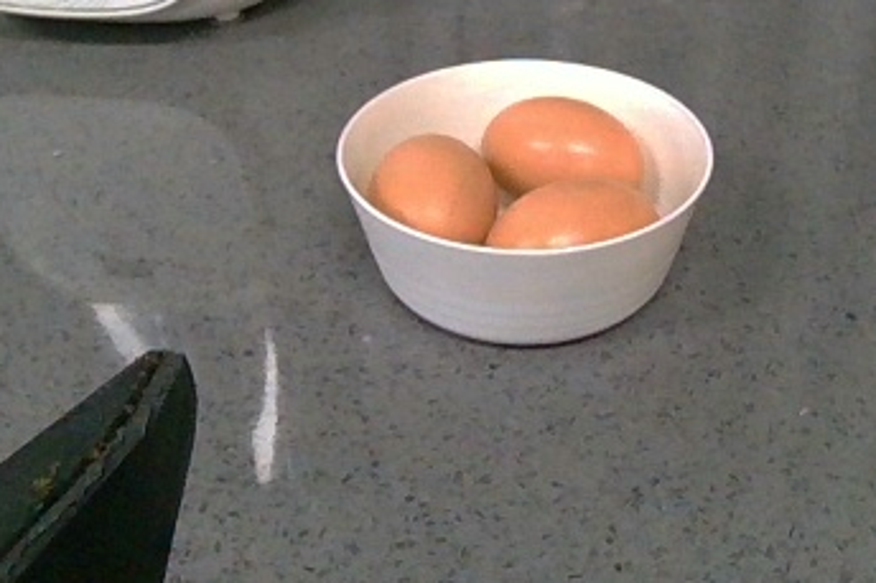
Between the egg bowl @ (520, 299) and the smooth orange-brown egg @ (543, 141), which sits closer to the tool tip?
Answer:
the egg bowl
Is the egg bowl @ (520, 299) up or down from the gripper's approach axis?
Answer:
down
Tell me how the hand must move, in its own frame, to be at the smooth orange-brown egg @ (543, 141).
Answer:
0.5 cm right / 9.7 cm down / 22.0 cm forward
